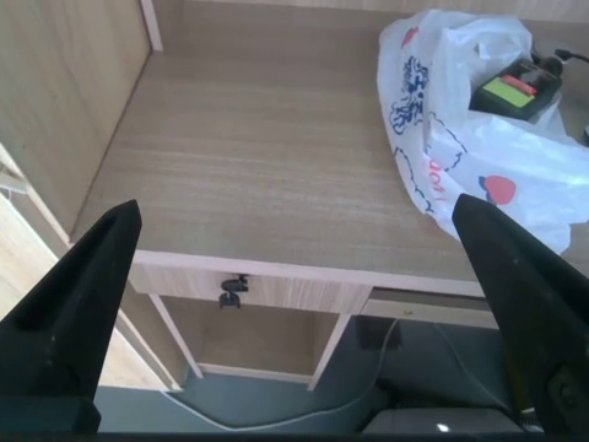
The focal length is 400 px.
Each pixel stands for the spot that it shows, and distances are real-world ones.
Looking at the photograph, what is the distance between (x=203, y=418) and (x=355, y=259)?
728mm

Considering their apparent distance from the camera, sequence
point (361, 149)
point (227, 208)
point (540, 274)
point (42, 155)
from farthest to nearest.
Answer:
point (361, 149), point (227, 208), point (42, 155), point (540, 274)

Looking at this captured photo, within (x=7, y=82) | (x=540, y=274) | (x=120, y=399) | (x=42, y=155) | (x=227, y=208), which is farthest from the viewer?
(x=120, y=399)

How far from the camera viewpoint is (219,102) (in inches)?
19.99

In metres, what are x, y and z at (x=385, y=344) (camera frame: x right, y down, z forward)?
(0.228, 0.315, 1.053)

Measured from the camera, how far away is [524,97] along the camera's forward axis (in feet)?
1.631

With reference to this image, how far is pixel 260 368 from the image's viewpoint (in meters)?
0.886

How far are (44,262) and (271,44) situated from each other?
417 millimetres

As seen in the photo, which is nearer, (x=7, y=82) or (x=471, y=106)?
(x=7, y=82)

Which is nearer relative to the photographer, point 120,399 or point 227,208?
point 227,208

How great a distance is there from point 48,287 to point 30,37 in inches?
12.08

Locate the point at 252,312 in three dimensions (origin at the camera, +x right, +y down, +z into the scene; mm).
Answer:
(-103, 219, 960)

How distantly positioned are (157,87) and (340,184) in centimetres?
27.1

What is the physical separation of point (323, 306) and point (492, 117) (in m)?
0.277

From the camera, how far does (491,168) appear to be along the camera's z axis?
342 mm

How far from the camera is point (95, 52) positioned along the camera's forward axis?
40.2 cm

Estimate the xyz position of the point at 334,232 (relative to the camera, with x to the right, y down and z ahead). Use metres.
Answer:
(0.038, 0.012, 0.409)

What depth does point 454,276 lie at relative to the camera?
1.289ft

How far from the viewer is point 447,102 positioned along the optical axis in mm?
356

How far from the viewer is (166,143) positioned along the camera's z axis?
46.0 cm

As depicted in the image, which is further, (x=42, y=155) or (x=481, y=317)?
(x=481, y=317)

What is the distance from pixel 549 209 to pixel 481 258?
0.884 feet

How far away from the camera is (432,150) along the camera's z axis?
36.9cm
